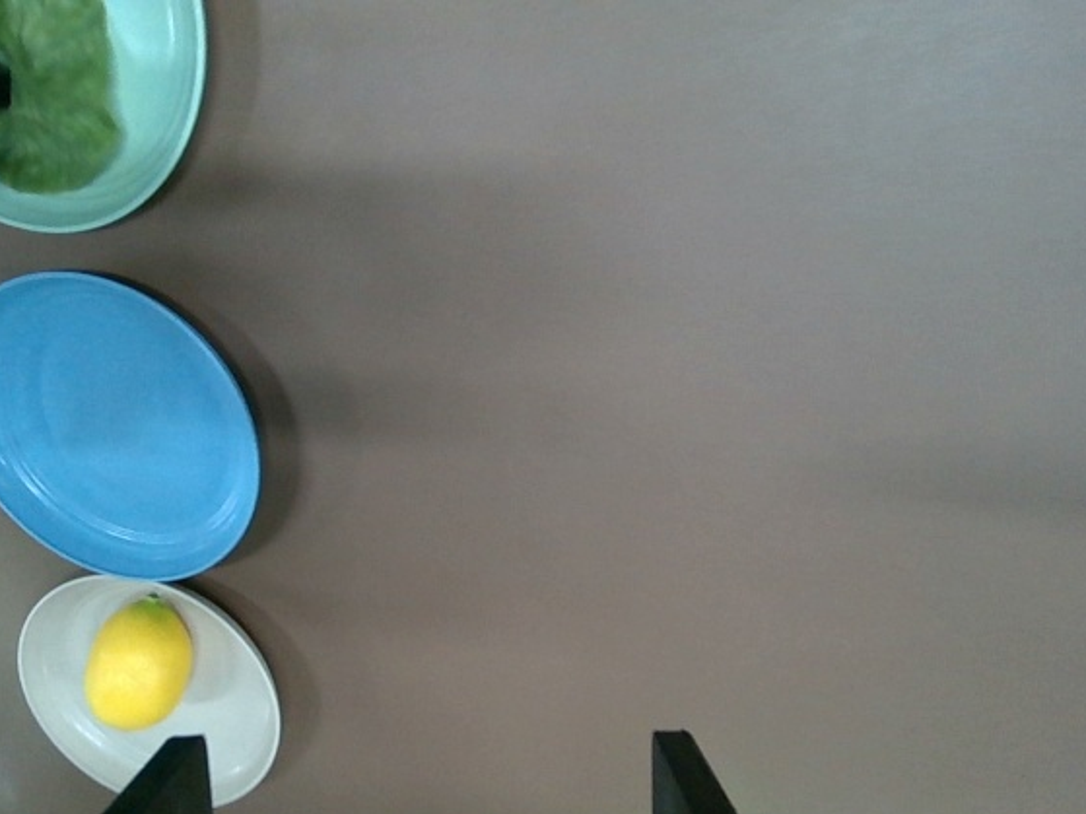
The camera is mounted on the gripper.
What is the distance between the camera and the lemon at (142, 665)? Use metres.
0.482 m
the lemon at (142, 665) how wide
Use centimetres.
6.4 cm
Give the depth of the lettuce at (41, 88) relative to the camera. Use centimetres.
37.3 cm
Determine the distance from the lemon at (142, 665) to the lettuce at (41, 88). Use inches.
13.2 in
